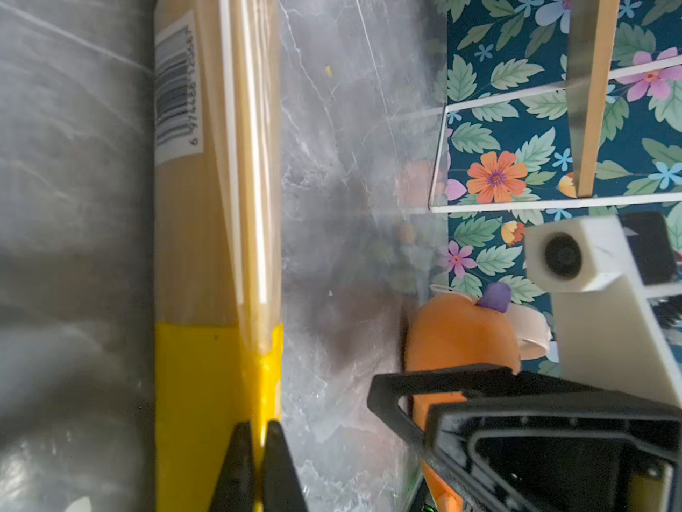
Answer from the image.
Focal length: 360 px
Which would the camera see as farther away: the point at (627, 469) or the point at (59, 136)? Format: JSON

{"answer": "point at (627, 469)"}

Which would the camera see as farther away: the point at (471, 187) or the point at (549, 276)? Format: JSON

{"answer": "point at (471, 187)"}

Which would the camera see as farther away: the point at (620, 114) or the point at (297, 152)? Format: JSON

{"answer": "point at (620, 114)"}

